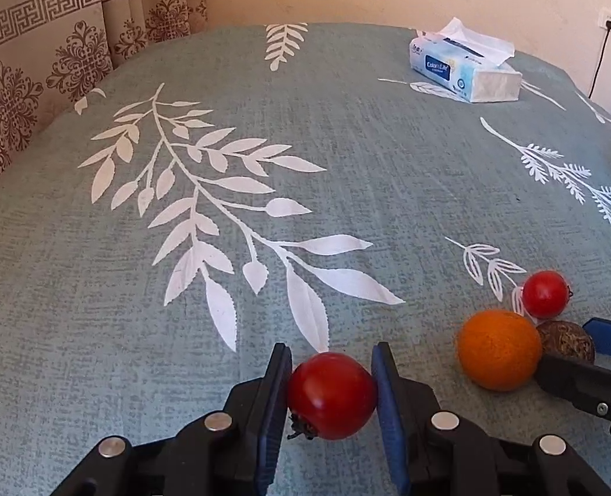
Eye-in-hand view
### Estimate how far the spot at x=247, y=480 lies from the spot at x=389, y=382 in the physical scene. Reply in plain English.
Best guess: 4.9 centimeters.

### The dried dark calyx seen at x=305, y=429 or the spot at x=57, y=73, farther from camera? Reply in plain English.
Looks like the spot at x=57, y=73.

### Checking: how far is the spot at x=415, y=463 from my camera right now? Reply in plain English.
Close to 6.4 centimeters.

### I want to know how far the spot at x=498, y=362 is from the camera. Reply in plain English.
It's about 12.3 centimeters away.

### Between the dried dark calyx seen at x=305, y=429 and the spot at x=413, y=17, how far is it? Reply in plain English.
It comes to 123.4 centimeters.

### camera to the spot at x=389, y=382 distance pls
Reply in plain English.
Roughly 9.3 centimeters from the viewpoint.

